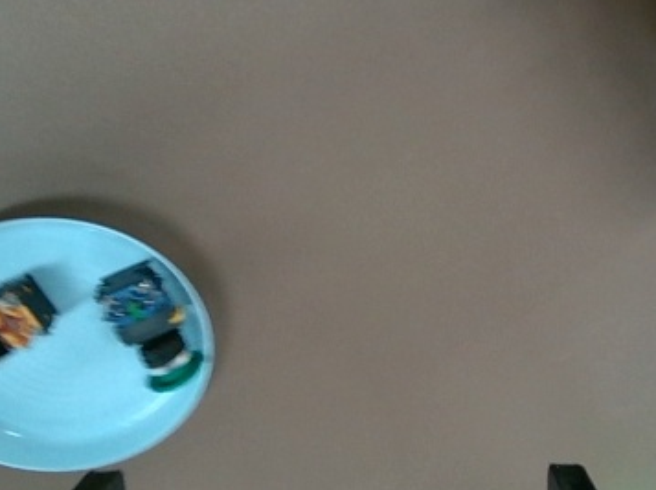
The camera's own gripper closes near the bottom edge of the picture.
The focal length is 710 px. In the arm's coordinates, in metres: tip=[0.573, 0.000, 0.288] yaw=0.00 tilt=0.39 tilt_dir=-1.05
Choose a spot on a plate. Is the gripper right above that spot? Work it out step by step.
Plate: pixel (68, 404)
Where the gripper would land: (267, 118)
Offset right in the picture: about -0.150 m
Offset up in the picture: about -0.186 m
Picture right, in the arm's axes = (cos(yaw), sin(yaw)) = (cos(0.00), sin(0.00)) = (1.000, 0.000)
Picture up, in the arm's axes = (-sin(yaw), cos(yaw)) = (0.000, 1.000)
Move = offset right * picture right + offset up * picture up = -0.150 * (1.000, 0.000) + (-0.186) * (0.000, 1.000) = (-0.150, -0.186) m
New position = tip + move = (0.573, 0.000) + (-0.150, -0.186) = (0.423, -0.186) m
Distance to move = sqrt((-0.150)^2 + (-0.186)^2) = 0.239 m
Lined up (within 0.02 m)? 0.239 >= 0.02, so no
